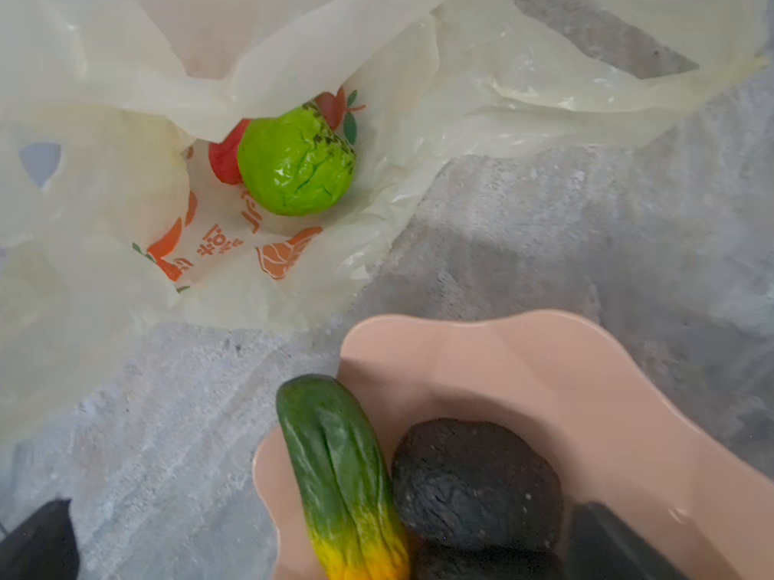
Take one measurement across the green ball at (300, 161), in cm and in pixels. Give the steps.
True size ≈ 6.9 cm
Opposite edges: (242, 178), (351, 147)
Size in the image = √((351 − 242)² + (178 − 147)²) = 113 px
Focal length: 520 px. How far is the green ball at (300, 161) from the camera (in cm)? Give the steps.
Distance = focal length × true size / size in the image = 520 × 6.9 / 113 = 31.8 cm
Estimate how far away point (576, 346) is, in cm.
22.1
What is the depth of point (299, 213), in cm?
32.8
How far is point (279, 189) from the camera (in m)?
0.311
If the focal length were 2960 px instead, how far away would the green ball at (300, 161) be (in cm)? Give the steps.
Distance = focal length × true size / size in the image = 2960 × 6.9 / 113 = 180.7 cm
